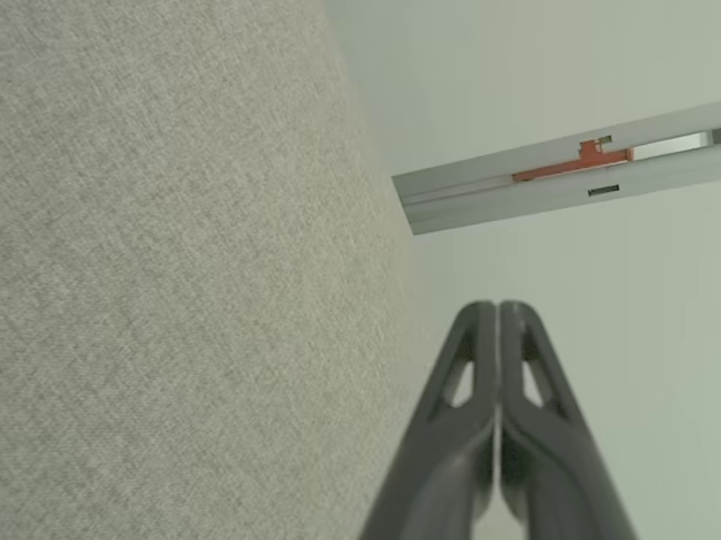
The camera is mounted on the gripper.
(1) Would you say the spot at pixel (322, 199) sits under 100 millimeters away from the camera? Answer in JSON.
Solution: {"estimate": false}
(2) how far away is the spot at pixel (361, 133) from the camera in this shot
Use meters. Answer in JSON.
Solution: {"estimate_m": 0.401}
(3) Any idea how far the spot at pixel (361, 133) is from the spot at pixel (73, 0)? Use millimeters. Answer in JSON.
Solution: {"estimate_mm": 207}
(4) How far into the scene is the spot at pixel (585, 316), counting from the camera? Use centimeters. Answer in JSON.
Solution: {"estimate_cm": 79.0}
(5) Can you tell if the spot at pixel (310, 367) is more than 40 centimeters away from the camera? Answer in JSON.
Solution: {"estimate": false}
